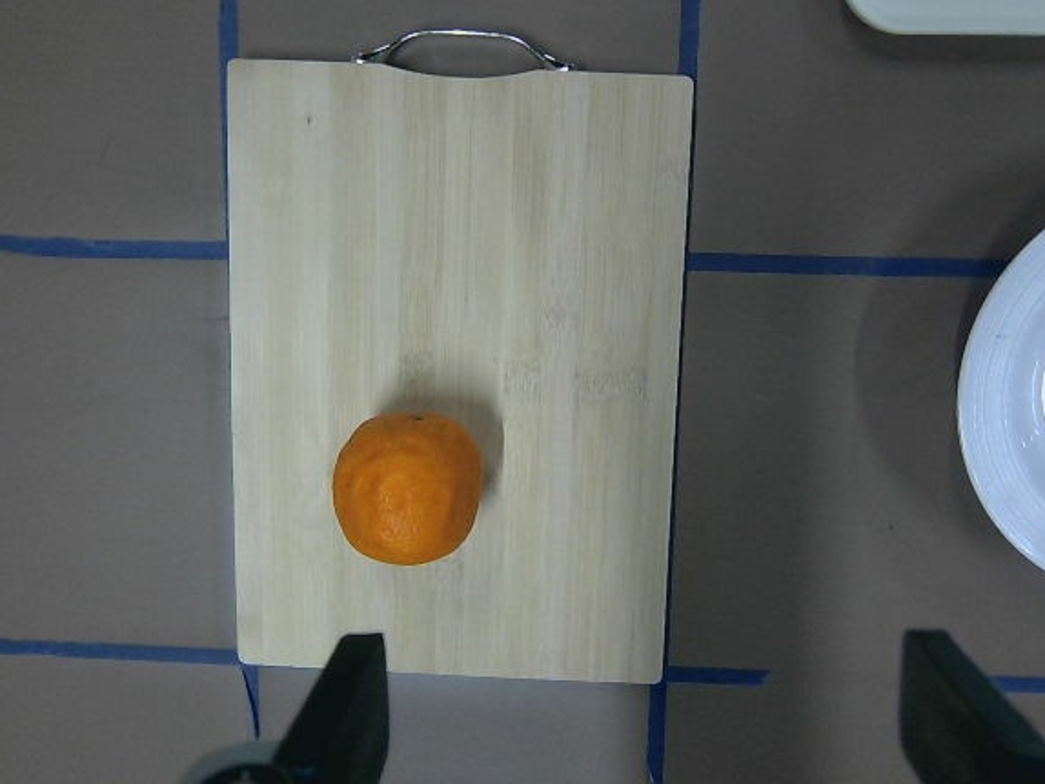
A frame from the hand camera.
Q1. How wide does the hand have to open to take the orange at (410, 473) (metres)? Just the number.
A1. 0.072

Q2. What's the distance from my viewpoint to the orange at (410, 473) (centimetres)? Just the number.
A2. 40.0

